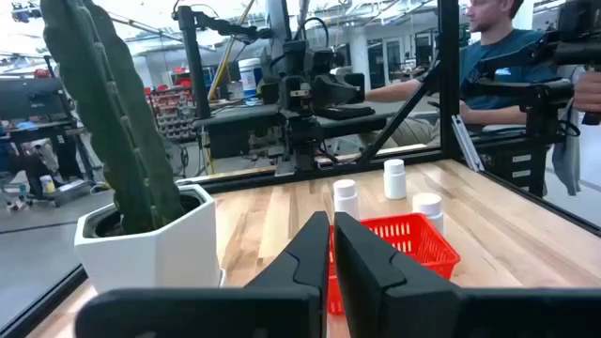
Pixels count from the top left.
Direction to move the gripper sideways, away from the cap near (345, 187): left.
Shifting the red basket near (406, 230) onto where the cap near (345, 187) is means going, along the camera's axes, 72 millimetres to the left, 55 millimetres up and 91 millimetres forward.
